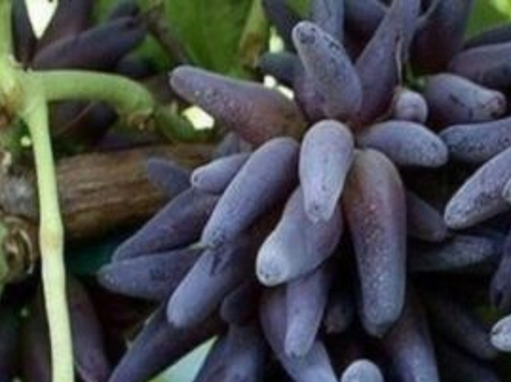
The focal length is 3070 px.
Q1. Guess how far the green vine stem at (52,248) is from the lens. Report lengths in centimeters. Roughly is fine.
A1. Maybe 68 centimeters.

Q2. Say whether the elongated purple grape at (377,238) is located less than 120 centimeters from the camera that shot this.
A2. Yes

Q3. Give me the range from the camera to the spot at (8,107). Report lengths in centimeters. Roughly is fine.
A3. Depth: 71 centimeters.

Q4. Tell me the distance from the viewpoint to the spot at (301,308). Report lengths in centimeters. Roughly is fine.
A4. 66 centimeters, roughly.

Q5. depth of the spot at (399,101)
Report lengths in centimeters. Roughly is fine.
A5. I'd say 68 centimeters.

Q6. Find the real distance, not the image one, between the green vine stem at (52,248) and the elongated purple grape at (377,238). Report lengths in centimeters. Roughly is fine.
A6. Estimated: 7 centimeters.

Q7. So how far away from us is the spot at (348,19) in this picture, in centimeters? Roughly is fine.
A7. The camera is 70 centimeters from the spot at (348,19).

